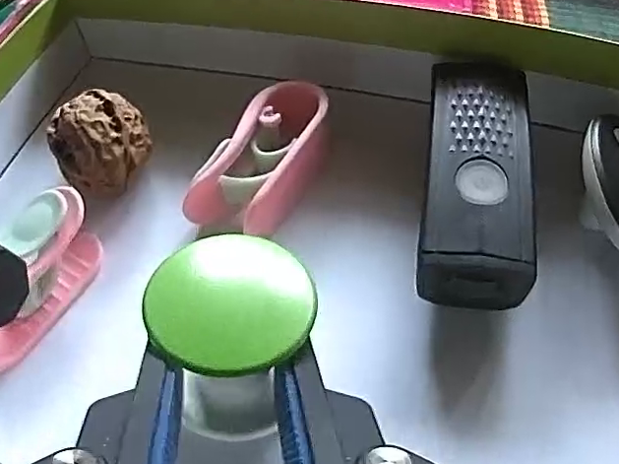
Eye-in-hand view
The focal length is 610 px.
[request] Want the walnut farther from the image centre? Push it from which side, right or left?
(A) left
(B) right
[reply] (B) right
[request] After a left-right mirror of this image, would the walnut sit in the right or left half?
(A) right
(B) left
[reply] (A) right
